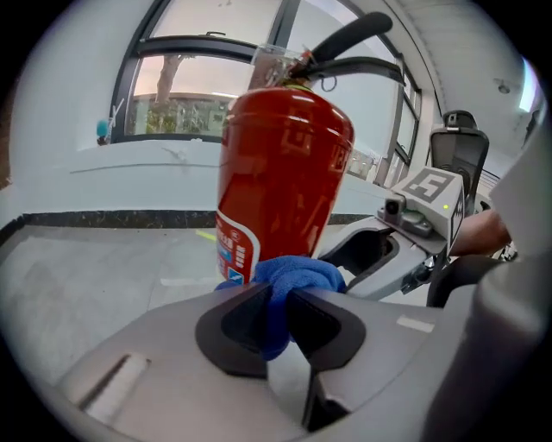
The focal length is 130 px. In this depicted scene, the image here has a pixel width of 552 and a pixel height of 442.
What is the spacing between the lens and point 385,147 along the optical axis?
1305 mm

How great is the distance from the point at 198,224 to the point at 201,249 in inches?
6.24

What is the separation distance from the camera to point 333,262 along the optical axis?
5.89 inches

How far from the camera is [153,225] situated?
1.545ft

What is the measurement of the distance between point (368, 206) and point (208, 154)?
4.303 ft

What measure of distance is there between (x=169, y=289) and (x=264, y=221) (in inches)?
15.58

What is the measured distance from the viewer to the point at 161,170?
399 millimetres

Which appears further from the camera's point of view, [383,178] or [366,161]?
[383,178]

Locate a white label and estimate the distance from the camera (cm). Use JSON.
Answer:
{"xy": [235, 245], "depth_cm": 11.4}

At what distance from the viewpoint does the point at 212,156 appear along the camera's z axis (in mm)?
460

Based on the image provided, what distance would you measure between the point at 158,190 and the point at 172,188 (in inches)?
2.63

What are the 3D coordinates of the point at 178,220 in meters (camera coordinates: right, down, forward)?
(-0.439, 0.005, 0.514)

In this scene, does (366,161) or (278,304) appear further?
(366,161)

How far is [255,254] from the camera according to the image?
0.112 metres

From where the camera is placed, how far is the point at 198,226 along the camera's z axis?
22.30 inches

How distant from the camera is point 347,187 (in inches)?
32.99

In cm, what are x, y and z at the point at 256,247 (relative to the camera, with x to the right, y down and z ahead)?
(-1.6, 2.4, 10.9)

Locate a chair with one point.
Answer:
(457, 146)

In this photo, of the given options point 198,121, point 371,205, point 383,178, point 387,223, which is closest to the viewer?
point 387,223
